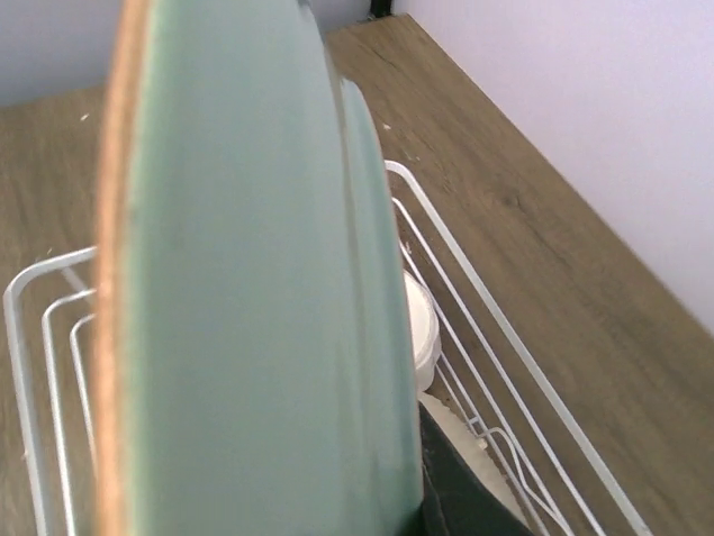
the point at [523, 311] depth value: 447 mm
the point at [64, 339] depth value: 390 mm
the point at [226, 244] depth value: 66 mm
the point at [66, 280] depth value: 418 mm
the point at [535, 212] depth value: 514 mm
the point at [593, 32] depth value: 447 mm
